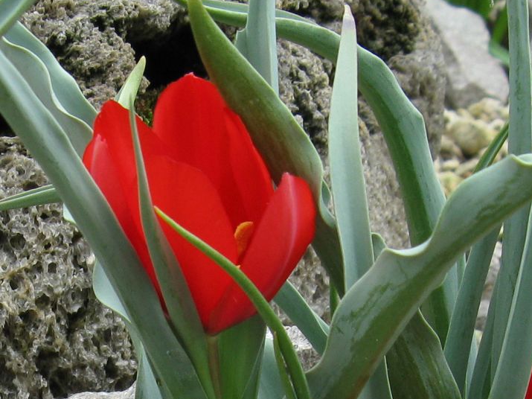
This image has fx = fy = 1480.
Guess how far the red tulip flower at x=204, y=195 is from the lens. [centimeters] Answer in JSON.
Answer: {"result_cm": 44.4}
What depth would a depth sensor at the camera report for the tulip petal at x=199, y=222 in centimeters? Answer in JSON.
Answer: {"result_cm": 44.4}
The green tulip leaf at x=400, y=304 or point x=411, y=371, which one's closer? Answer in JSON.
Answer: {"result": "green tulip leaf at x=400, y=304"}
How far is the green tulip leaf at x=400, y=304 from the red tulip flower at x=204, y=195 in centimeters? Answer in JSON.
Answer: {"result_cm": 7.1}
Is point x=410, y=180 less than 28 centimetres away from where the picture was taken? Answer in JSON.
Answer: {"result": false}
